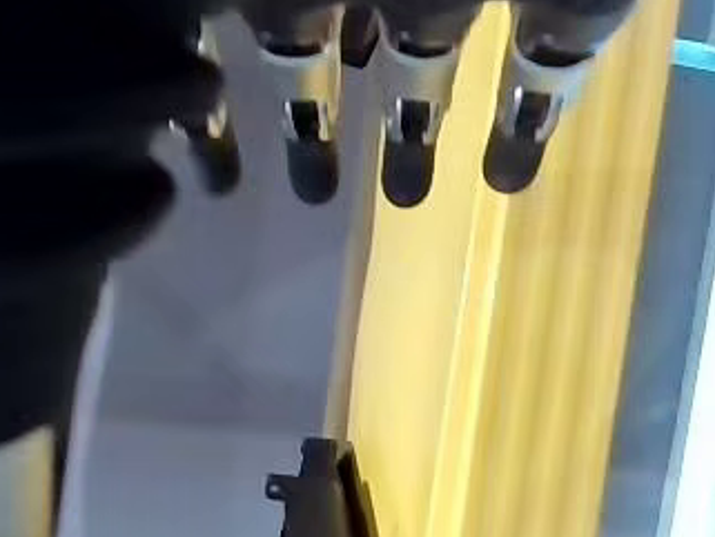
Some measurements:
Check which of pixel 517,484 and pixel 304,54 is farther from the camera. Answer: Out of pixel 517,484 and pixel 304,54, the one further from the camera is pixel 517,484.
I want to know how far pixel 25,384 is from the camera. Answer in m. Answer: Pixel 25,384 is at a depth of 0.07 metres.
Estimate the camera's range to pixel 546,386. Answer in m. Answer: Pixel 546,386 has a depth from the camera of 0.21 metres.
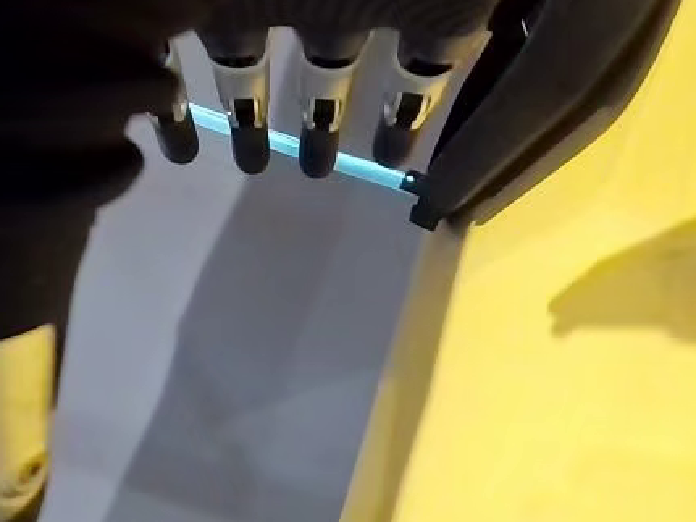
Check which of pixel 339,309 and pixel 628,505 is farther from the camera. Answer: Out of pixel 339,309 and pixel 628,505, the one further from the camera is pixel 339,309.
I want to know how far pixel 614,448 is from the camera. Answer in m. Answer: Pixel 614,448 is at a depth of 0.16 metres.
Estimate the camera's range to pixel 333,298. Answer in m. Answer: Pixel 333,298 has a depth from the camera of 0.79 metres.
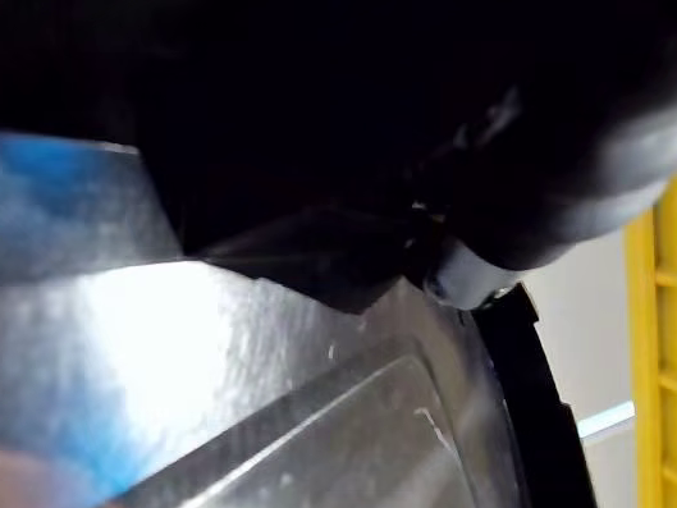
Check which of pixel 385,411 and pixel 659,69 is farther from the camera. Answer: Out of pixel 385,411 and pixel 659,69, the one further from the camera is pixel 385,411.
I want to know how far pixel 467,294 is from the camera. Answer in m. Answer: Pixel 467,294 is at a depth of 0.10 metres.
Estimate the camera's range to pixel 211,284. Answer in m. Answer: Pixel 211,284 has a depth from the camera of 0.07 metres.
